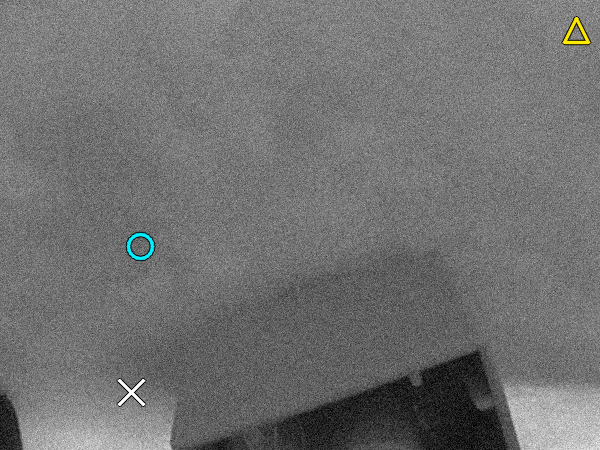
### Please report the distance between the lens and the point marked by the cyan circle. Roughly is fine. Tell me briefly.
That's 88mm.

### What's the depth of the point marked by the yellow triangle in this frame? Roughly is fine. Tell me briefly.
Roughly 80mm.

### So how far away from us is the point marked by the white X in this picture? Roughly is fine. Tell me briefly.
The depth is 96mm.

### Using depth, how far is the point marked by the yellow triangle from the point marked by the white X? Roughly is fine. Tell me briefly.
69mm

